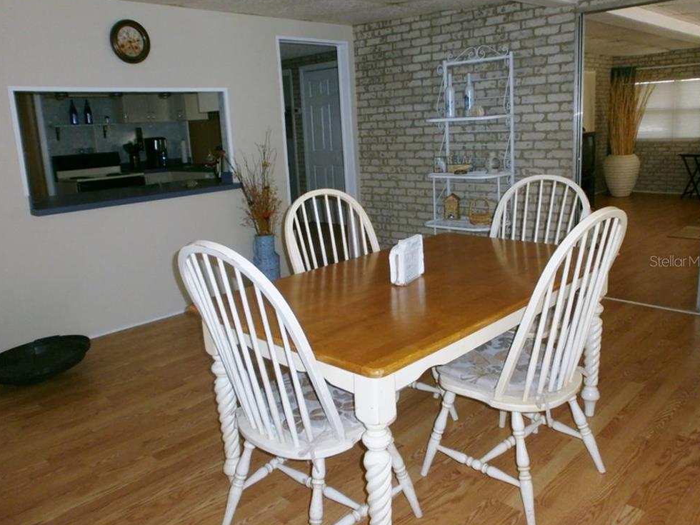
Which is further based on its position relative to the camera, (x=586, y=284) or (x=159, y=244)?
(x=159, y=244)

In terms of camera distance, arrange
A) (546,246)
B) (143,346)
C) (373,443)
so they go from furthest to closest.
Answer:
(143,346), (546,246), (373,443)

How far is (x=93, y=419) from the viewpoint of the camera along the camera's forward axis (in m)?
2.84

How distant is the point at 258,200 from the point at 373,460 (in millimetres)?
3159

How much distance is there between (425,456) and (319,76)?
5.32m

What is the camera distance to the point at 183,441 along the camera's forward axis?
2600mm

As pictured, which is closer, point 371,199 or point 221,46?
point 221,46

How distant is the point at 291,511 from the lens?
2.10 meters

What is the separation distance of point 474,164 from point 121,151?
13.6 ft

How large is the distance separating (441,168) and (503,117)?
0.64m

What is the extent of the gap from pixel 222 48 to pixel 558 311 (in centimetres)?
341

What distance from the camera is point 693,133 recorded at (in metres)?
5.36

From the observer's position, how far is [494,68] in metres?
4.46

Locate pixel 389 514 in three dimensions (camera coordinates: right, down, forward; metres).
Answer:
(0.11, 0.68, 1.64)

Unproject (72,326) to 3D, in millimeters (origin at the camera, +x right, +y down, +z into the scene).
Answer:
(-1745, 400, 3808)

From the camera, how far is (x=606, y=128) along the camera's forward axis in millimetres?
5280

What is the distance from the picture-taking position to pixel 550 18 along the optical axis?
4.07m

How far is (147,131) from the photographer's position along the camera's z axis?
6906 millimetres

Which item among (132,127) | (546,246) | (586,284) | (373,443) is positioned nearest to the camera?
(373,443)

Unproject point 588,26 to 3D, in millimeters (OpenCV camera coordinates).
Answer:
(1874, -1855, 4739)

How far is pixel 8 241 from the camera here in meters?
3.48

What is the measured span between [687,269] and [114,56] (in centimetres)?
449

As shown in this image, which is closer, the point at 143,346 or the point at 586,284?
the point at 586,284
